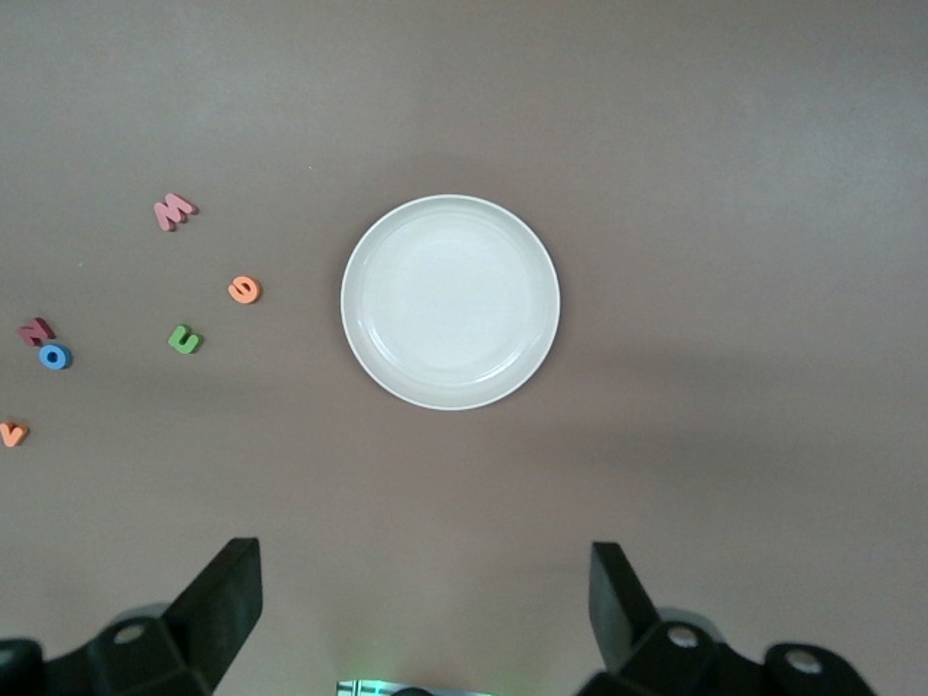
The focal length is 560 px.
(1) Camera-to-beige plate located at x=451, y=303 range in centimetres? Digits only.
Solution: 52.7
(2) What's the beige plate located at x=451, y=303's width in centimetres? Digits only.
Solution: 20.0
